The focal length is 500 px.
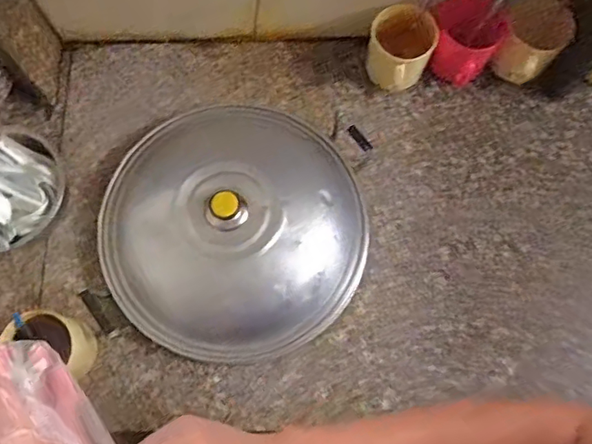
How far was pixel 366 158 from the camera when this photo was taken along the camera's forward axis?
31.12 inches

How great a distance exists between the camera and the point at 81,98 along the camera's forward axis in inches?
32.53

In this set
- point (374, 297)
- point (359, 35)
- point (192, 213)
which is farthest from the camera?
point (359, 35)

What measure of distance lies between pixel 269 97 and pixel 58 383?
570 mm

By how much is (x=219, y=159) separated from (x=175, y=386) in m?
0.325

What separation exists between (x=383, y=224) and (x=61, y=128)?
0.543 m

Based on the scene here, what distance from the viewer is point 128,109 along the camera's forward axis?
0.826 metres

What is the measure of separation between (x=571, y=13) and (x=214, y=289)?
629 millimetres

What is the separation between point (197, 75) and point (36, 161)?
291 mm

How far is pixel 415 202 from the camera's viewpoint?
0.781 meters

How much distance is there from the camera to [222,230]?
665 mm

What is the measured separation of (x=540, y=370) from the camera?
28.47 inches

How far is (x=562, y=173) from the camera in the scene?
799 mm

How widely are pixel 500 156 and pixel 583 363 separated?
32.8cm

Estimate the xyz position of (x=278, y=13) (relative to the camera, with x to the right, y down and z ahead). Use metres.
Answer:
(-0.029, -0.345, 0.827)

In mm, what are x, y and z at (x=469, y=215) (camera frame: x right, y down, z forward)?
(263, -10, 773)

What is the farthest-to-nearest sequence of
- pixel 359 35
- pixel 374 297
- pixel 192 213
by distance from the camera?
1. pixel 359 35
2. pixel 374 297
3. pixel 192 213

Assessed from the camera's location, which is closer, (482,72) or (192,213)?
(192,213)

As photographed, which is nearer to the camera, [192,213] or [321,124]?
[192,213]

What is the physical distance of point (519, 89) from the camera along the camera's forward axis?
81.8 centimetres

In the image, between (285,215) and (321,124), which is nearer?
(285,215)

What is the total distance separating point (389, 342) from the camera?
72.9 centimetres

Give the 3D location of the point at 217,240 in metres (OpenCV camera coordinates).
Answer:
(-0.105, 0.025, 0.666)
